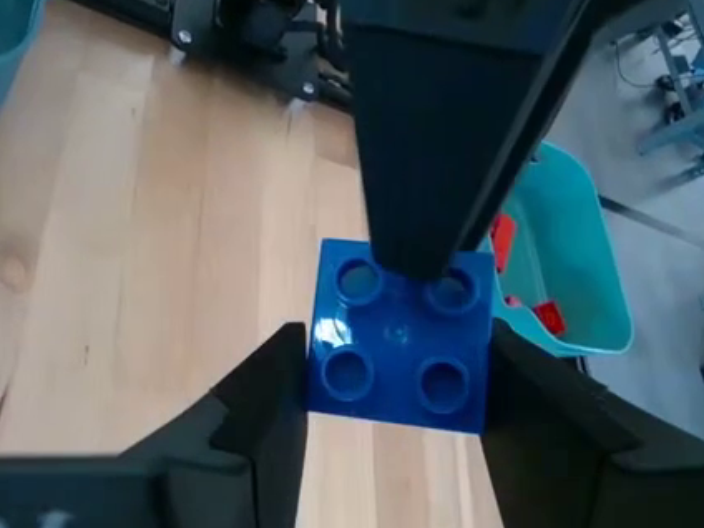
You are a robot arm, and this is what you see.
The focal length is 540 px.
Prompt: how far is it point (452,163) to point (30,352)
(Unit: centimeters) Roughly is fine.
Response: 28 centimeters.

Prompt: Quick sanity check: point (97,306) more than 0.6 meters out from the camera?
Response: No.

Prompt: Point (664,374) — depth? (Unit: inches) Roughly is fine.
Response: 95 inches.

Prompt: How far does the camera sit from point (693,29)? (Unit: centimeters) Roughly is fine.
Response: 315 centimeters.

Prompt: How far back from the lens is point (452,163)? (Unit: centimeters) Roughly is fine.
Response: 8 centimeters.

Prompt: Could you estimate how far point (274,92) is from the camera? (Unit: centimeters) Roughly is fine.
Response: 46 centimeters.

